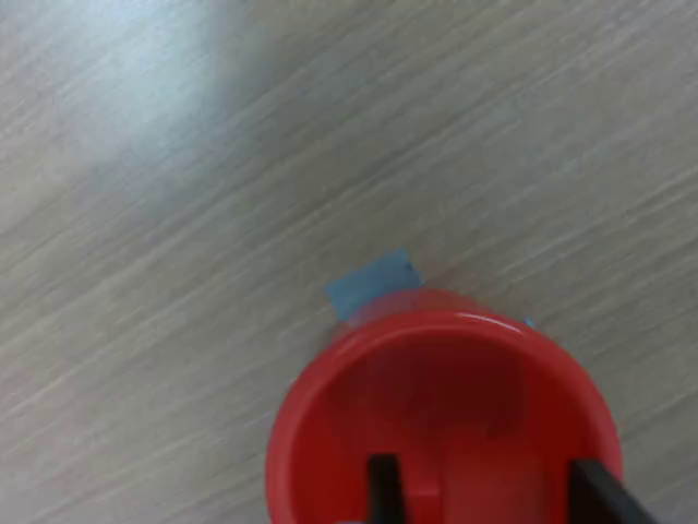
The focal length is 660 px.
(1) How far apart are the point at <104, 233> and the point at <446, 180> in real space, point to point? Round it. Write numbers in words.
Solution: Thirteen centimetres.
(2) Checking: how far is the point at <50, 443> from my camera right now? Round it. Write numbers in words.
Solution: Twenty-six centimetres.
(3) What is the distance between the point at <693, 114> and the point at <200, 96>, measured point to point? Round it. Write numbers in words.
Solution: Seventeen centimetres.
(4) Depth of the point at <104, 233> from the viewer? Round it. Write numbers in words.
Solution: Twenty-five centimetres.
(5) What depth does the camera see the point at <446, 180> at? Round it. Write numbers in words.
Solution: Twenty-four centimetres.
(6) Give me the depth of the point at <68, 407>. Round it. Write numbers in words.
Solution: Twenty-six centimetres.
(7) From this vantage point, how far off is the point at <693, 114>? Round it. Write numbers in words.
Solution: Twenty-three centimetres.
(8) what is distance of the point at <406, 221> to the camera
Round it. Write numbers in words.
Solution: Twenty-four centimetres.
